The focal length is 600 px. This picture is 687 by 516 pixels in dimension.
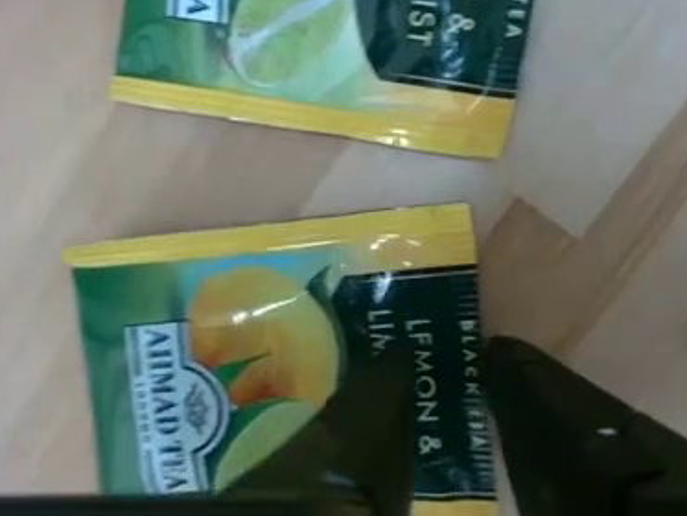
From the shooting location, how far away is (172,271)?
10.2cm

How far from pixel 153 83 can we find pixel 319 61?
2.9 cm

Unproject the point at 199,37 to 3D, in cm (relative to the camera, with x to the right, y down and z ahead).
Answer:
(-2.3, -3.5, 10.0)

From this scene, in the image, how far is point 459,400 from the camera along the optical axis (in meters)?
0.092

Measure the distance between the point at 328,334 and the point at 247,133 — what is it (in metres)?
0.035

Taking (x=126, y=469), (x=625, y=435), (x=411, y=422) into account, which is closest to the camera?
(x=625, y=435)

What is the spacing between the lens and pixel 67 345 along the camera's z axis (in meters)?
0.116

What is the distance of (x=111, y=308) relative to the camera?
10.6 centimetres

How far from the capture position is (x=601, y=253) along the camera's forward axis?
8.5cm

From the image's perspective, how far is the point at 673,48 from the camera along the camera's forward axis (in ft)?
0.261

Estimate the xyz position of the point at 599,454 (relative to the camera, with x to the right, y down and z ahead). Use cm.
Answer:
(2.8, 2.1, 6.2)

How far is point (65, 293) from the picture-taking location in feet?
0.375

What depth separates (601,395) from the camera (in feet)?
0.252

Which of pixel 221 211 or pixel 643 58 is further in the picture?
pixel 221 211

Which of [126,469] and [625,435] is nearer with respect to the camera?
[625,435]

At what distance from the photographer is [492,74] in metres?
0.088

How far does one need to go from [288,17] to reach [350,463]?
0.068 metres

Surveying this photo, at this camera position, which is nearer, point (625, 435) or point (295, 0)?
point (625, 435)

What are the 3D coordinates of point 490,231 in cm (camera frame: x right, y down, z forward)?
(2.3, -0.4, 9.0)

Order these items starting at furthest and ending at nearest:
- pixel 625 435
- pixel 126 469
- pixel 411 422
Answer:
pixel 126 469
pixel 411 422
pixel 625 435

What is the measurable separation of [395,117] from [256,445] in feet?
0.190

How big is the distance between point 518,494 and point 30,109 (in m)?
0.105
